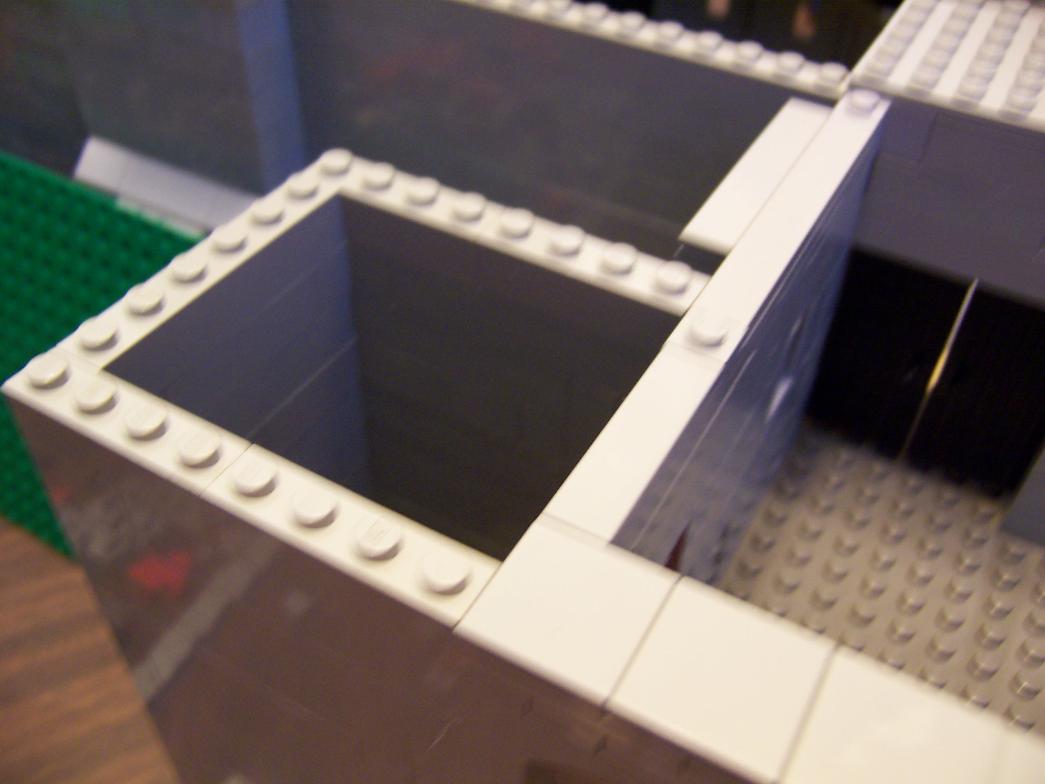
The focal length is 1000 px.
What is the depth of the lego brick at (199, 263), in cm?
14.0
